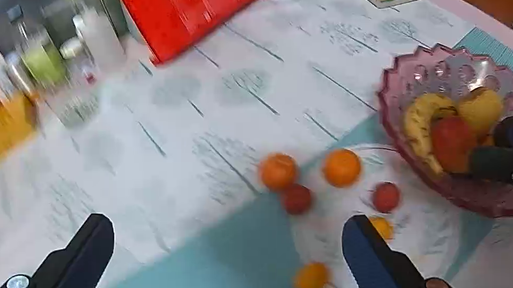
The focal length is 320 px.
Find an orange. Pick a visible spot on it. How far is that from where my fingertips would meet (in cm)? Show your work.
Where the fingertips would meet: pixel (223, 216), depth ≈ 13.1 cm
Orange: pixel (343, 166), depth ≈ 34.2 cm
Ahead = object depth − fingertip depth = 34.2 − 13.1 = 21.1 cm
Right of the fingertips ≈ 13.4 cm
Down from the fingertips ≈ 0.3 cm
Straight-line distance = √(ahead² + right² + down²) = √(21.1² + 13.4² + 0.3²) = 25.0 cm
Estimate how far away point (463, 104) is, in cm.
33.5
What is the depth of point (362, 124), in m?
0.413
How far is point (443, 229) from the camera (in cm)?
29.5
